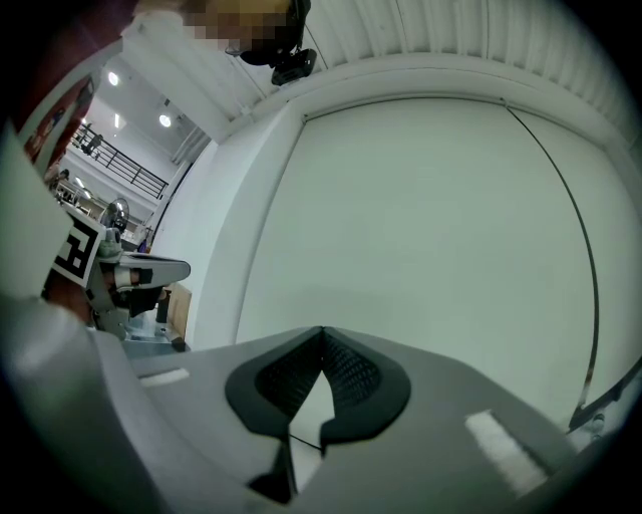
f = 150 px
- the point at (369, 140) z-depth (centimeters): 71
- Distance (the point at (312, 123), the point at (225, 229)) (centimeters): 112
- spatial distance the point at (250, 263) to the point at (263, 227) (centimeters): 21
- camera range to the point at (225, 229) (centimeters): 61
